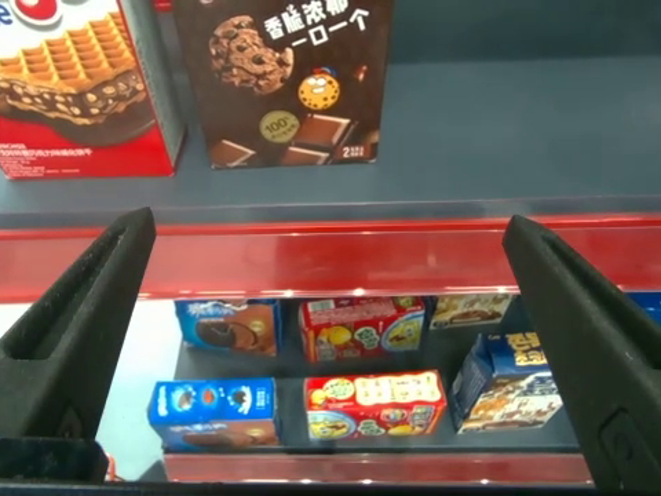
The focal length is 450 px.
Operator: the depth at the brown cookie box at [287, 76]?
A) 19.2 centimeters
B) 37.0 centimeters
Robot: A
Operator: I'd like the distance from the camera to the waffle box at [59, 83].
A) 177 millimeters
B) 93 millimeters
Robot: A
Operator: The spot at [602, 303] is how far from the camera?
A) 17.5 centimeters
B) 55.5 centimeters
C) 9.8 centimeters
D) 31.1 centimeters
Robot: C
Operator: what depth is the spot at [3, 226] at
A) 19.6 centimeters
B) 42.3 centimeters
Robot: A
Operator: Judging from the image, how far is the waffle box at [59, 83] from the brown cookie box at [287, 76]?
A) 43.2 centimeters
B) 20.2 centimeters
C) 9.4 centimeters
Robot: C
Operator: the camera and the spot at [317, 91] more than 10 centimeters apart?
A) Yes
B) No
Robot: A
